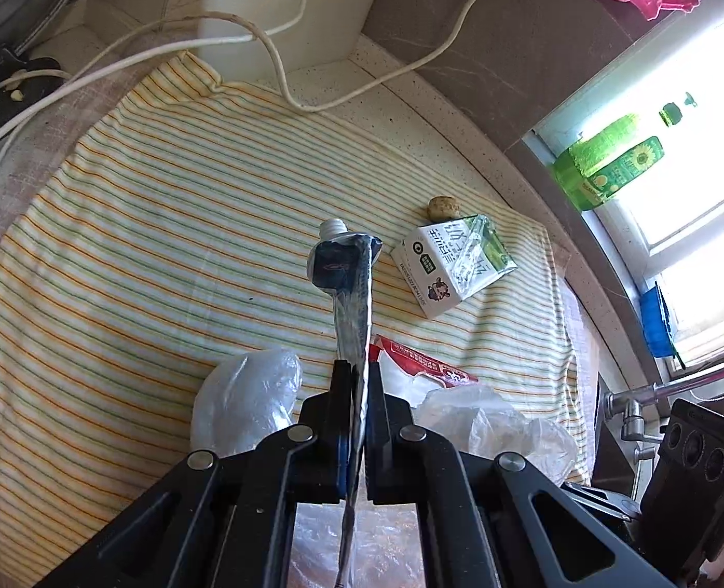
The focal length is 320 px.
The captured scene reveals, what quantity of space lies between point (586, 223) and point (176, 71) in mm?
543

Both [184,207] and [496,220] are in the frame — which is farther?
[496,220]

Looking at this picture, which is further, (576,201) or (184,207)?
(576,201)

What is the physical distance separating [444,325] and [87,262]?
0.261 m

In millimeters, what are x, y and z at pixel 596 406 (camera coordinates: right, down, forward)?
(369, 176, 384)

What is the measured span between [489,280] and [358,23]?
38.3cm

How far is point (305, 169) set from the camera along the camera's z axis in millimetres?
245

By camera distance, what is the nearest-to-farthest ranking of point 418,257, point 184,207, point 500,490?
point 500,490 < point 184,207 < point 418,257

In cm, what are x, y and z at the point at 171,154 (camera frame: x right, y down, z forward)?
(-13.9, -10.2, 18.9)

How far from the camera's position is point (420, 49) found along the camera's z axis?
0.345m

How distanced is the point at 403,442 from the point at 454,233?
0.206m

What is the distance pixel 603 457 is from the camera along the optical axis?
14.03 inches

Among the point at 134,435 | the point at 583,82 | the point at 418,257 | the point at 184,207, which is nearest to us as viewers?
the point at 134,435

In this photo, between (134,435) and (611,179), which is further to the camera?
(611,179)

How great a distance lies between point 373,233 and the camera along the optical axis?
0.256 metres

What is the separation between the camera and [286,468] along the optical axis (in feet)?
0.209

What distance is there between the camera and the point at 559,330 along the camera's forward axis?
0.336 m

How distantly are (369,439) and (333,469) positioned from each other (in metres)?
0.012

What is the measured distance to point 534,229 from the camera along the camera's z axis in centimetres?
39.0

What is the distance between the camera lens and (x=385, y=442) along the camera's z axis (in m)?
0.075

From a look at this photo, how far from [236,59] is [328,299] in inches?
9.28

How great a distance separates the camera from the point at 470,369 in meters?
0.243

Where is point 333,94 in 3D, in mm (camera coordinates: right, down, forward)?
(-33, -237, 330)
